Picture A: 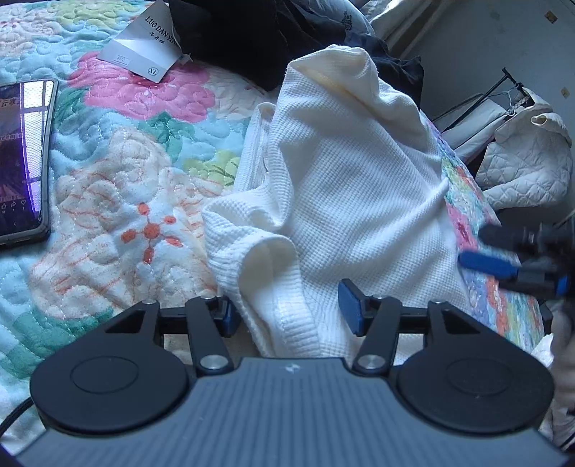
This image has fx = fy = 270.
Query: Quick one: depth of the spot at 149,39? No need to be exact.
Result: About 0.23 meters
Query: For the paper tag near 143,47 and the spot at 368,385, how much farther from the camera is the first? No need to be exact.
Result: About 0.17 meters
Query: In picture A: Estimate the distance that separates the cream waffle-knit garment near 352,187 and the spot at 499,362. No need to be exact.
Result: About 0.15 meters
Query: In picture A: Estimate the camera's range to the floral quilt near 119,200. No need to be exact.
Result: About 0.14 meters
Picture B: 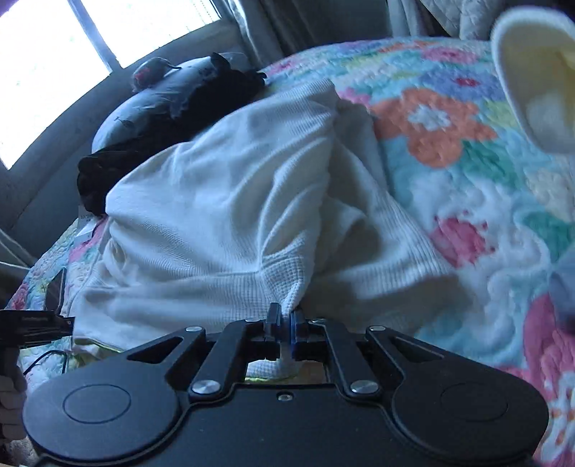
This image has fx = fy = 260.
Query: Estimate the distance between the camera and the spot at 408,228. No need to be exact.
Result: About 0.17 meters
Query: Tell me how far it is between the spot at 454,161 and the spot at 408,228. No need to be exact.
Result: About 0.10 meters
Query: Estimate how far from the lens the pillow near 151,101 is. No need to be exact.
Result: About 0.74 meters
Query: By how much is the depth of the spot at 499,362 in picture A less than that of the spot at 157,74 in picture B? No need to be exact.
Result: 0.73 meters
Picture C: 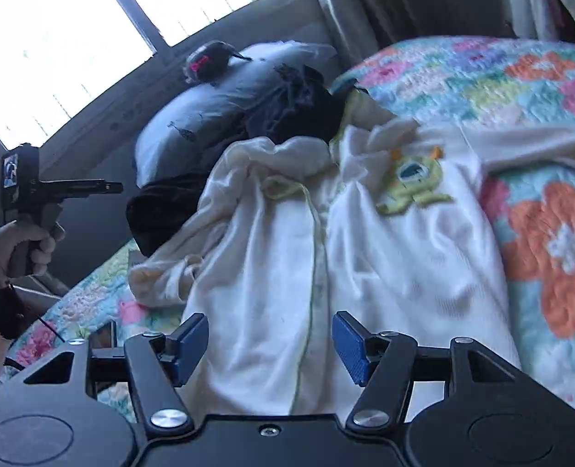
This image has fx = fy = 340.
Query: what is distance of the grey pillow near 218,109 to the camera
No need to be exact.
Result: About 0.88 meters
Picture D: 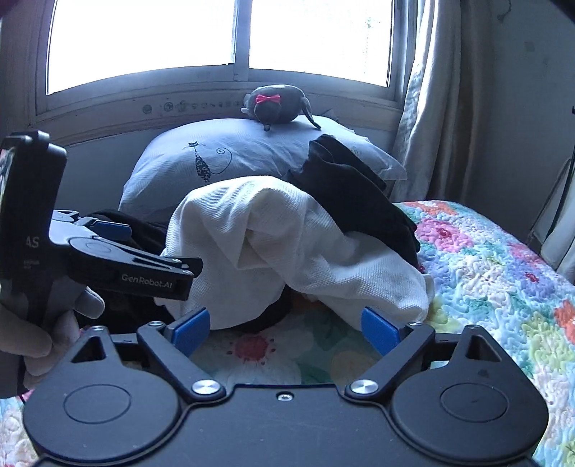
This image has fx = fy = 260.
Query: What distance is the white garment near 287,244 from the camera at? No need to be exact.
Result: About 0.23 meters
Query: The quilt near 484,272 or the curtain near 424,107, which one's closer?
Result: The quilt
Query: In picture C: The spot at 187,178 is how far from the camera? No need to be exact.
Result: About 0.68 meters
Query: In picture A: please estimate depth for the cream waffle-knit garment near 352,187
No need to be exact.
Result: About 0.19 meters
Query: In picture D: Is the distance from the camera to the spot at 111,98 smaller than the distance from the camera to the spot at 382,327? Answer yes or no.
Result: No
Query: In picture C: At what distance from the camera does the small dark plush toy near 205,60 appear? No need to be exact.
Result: About 0.91 meters
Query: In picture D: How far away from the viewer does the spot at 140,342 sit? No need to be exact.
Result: About 0.08 meters
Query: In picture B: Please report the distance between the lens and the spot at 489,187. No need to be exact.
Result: About 0.17 meters
